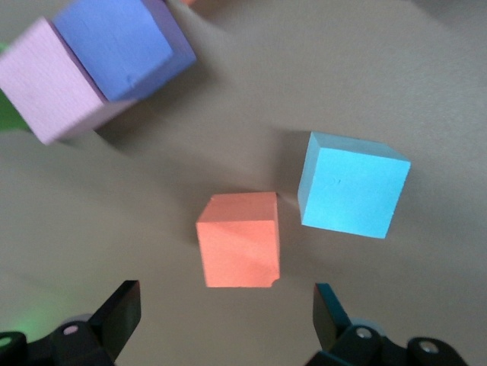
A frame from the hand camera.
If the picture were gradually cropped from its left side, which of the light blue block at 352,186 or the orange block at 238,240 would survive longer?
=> the light blue block
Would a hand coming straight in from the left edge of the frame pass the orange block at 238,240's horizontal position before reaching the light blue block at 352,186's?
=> yes
